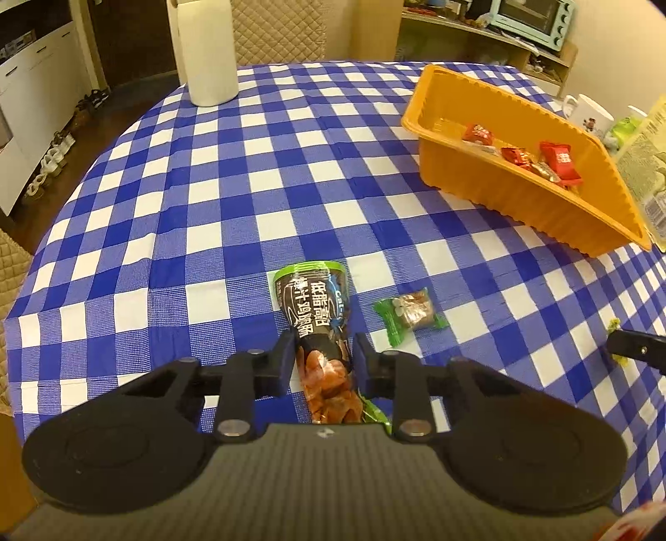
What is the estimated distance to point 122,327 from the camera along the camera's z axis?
16.9 centimetres

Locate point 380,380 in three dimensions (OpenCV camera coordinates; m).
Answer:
(0.018, 0.038, 0.094)

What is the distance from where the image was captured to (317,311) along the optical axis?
6.11 inches

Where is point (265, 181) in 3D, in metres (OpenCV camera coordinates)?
(-0.052, -0.072, 0.263)

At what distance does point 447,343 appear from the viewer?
188 millimetres

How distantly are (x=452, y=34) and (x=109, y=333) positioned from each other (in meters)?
1.616

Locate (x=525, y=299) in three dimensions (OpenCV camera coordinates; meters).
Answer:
(0.159, 0.029, 0.208)

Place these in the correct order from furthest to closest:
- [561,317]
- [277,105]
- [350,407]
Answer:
[277,105]
[561,317]
[350,407]

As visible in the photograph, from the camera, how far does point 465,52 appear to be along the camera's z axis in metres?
1.137

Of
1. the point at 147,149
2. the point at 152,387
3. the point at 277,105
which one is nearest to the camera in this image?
the point at 152,387

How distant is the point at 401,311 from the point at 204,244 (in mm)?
147

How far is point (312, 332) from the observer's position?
149mm

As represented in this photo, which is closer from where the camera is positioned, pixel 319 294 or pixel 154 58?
pixel 319 294

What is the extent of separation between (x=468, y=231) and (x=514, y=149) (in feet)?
0.529

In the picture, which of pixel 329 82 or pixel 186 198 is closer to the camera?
pixel 186 198

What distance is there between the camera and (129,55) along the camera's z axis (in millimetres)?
1887

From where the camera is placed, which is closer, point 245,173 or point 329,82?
point 245,173

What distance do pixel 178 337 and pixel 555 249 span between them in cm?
32.6

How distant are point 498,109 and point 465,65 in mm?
303

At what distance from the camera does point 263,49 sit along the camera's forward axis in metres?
0.901

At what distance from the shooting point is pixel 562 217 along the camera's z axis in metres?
0.218

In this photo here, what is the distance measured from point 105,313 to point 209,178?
0.152 meters

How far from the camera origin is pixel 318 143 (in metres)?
0.301
